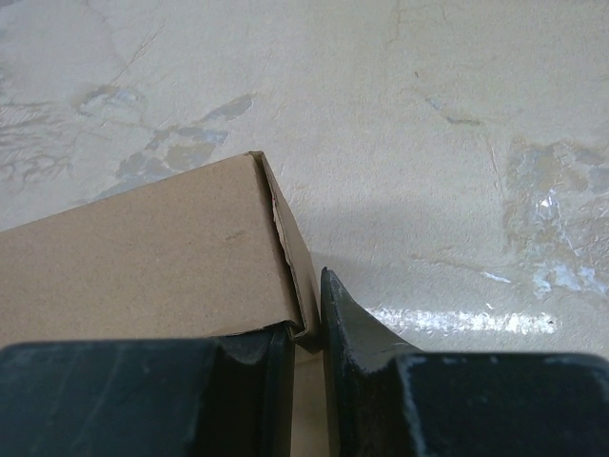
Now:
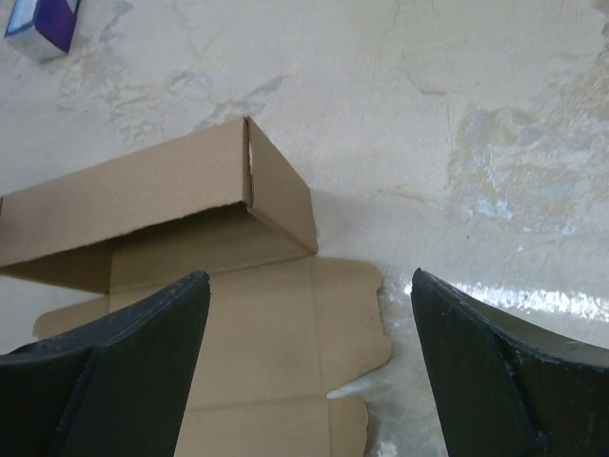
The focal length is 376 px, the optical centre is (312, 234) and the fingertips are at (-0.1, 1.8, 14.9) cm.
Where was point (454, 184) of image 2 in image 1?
[516, 245]
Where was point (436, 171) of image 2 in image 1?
[488, 228]
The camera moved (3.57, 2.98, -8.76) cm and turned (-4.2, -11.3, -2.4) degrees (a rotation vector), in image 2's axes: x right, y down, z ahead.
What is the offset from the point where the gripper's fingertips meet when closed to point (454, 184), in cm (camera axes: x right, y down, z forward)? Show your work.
Match in image 1: (516, 245)
Lens distortion: small
Without the rotation = (516, 245) rotated by (4.2, 11.3, 2.4) degrees = (625, 228)
Parallax in x = 625 − 454 = 171 px
Pixels from centre = 625 − 312 = 313 px
Depth = (focal length × move right − pixels from centre × move ahead) / parallax = (376 × 3.57 − 313 × (-8.76)) / 171 = (1342.32 − (-2741.88)) / 171 = 4084.2 / 171 = 23.9 cm
Right of the camera = (x − centre x) × depth / focal length = (454 − 312) × 23.9 / 376 = 9.0 cm
Down from the camera = (y − centre y) × depth / focal length = (184 − 234) × 23.9 / 376 = -3.2 cm
From the fingertips = (right, down, depth) − fingertips = (9.0, -3.2, 23.9) − (-0.1, 1.8, 14.9) = (9.1, -5.0, 9.0) cm
Between the fingers? no
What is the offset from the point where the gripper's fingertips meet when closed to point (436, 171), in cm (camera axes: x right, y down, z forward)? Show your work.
Match in image 1: (488, 228)
Lens distortion: small
Without the rotation = (488, 228) rotated by (4.2, 11.3, 2.4) degrees = (591, 208)
Parallax in x = 591 − 436 = 155 px
Pixels from centre = 591 − 312 = 279 px
Depth = (focal length × move right − pixels from centre × move ahead) / parallax = (376 × 3.57 − 279 × (-8.76)) / 155 = (1342.32 − (-2444.04)) / 155 = 3786.36 / 155 = 24.4 cm
Right of the camera = (x − centre x) × depth / focal length = (436 − 312) × 24.4 / 376 = 8.0 cm
Down from the camera = (y − centre y) × depth / focal length = (171 − 234) × 24.4 / 376 = -4.1 cm
From the fingertips = (right, down, depth) − fingertips = (8.0, -4.1, 24.4) − (-0.1, 1.8, 14.9) = (8.1, -5.9, 9.5) cm
Between the fingers? no
